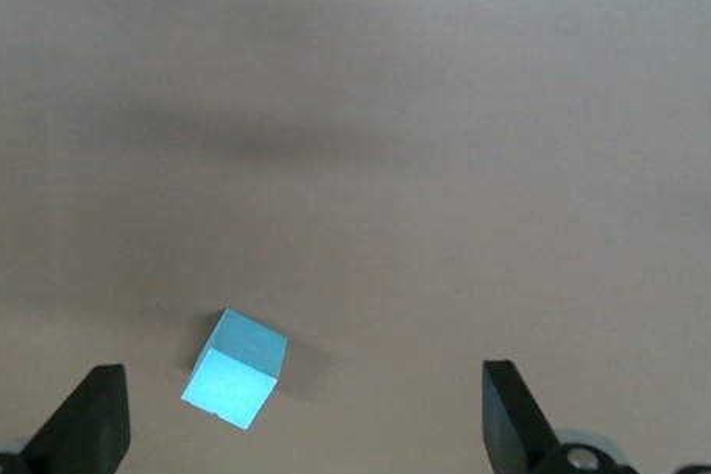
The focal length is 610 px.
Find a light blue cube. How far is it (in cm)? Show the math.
Location: (237, 370)
Endpoints: (214, 414), (261, 324)
Size in pixels = √((261 − 214)² + (414 − 324)²) = 102 px
Real size ≈ 8.0 cm
Depth = focal length × real size / size in pixels = 610 × 8.0 / 102 = 47.8 cm
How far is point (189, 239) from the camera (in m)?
0.512
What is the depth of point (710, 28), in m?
0.432
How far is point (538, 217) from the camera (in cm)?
48.5
